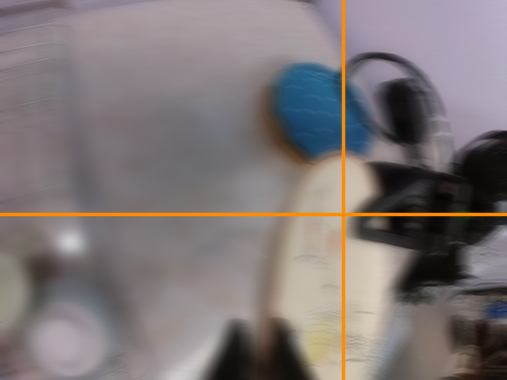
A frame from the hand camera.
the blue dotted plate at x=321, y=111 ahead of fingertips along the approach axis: 40.6 centimeters.
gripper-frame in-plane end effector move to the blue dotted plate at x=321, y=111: Right: 11.5 centimeters / up: 0.8 centimeters.
